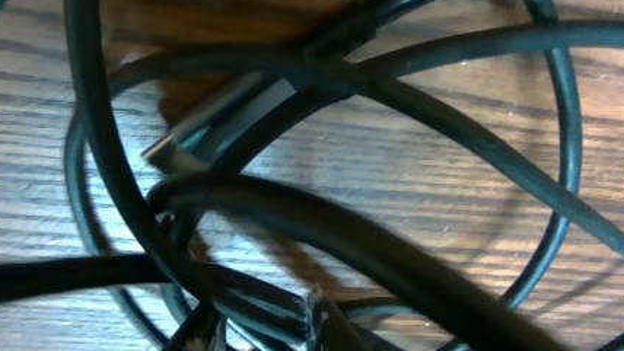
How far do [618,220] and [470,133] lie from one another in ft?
0.17

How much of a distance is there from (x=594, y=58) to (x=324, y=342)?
0.226ft

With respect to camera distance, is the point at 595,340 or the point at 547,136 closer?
the point at 547,136

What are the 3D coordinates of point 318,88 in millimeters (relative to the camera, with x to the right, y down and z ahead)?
(1, -15, 80)

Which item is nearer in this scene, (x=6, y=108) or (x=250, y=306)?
(x=6, y=108)

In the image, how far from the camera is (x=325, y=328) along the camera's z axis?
7.8cm

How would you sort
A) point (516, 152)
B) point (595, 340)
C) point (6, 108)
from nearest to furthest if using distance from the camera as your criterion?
point (6, 108), point (516, 152), point (595, 340)

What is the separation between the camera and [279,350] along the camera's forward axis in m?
0.12

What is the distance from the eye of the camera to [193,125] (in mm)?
83

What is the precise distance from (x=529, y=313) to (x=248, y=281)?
0.08 m

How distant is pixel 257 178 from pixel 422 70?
0.04 metres

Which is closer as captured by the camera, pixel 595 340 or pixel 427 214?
pixel 427 214

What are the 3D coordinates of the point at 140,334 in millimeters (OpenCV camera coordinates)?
(-43, 40, 118)

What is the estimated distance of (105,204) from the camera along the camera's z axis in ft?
0.30

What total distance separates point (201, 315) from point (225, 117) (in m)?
0.03

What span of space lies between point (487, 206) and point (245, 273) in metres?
0.06

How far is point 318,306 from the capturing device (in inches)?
3.43

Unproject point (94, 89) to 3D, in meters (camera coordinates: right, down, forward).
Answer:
(-0.035, -0.014, 0.072)

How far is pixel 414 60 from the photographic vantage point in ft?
0.27

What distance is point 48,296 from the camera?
10.6 centimetres

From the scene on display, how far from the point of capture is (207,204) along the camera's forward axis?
3.53 inches

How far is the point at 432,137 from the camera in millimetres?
94

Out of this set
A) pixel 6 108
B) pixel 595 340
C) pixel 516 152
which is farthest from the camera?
pixel 595 340
